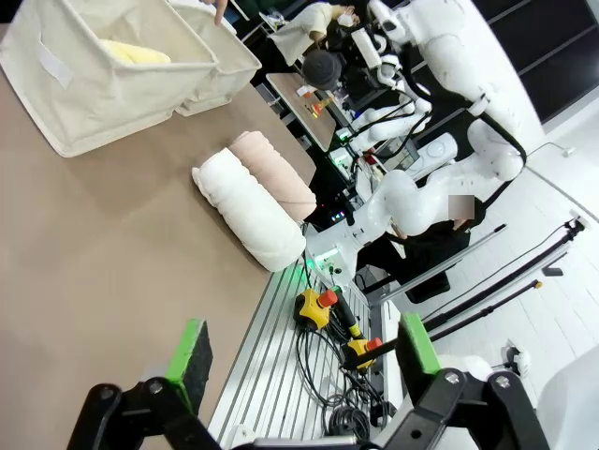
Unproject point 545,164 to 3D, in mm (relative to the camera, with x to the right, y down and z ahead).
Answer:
(3236, -864, 3570)

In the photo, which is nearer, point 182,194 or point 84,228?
point 84,228

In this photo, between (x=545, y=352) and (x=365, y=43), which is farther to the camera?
(x=545, y=352)

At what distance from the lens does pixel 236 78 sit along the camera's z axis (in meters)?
0.653

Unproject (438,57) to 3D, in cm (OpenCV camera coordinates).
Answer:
(28.1, -34.7, 58.1)

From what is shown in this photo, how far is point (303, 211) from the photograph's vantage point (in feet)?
2.263

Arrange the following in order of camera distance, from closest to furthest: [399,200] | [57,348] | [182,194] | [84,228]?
[57,348] < [84,228] < [182,194] < [399,200]

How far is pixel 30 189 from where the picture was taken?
26.4cm

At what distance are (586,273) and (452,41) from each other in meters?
2.773

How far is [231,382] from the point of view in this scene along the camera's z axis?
538mm

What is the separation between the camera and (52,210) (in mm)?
279

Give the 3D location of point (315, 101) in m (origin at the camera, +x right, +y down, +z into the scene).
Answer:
(0.129, -0.975, 2.448)

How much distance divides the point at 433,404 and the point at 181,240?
0.396 meters

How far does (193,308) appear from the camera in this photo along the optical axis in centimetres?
38.1

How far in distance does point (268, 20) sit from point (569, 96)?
4426 mm

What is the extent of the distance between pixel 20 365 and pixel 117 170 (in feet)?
0.896

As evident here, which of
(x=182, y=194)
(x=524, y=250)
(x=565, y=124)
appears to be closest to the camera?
(x=182, y=194)

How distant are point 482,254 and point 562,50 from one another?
11.286 feet

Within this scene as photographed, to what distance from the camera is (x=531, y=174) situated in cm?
366.2

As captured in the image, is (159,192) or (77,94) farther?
(159,192)

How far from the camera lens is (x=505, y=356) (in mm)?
1198

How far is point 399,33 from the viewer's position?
1.880 feet

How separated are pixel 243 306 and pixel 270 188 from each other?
0.290m
